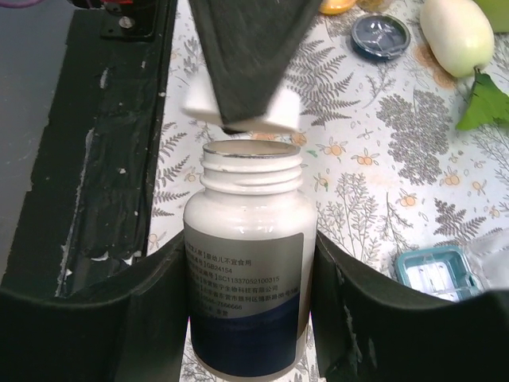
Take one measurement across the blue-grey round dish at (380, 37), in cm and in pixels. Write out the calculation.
True span ≈ 7.3 cm
Opposite edges: (351, 37), (409, 37)
Apparent span = 409 - 351 = 58 px
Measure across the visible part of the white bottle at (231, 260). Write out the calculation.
True span ≈ 4.4 cm
Opposite edges: (188, 260), (312, 260)
Apparent span = 312 - 188 = 124 px
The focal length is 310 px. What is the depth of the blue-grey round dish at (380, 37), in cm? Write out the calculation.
Distance = focal length × true span / apparent span = 310 × 7.3 / 58 = 39.0 cm
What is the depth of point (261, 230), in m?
0.098
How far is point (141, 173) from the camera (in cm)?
33.5
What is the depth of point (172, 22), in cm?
41.8
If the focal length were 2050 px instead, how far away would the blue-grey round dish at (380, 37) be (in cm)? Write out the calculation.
Distance = focal length × true span / apparent span = 2050 × 7.3 / 58 = 258.0 cm
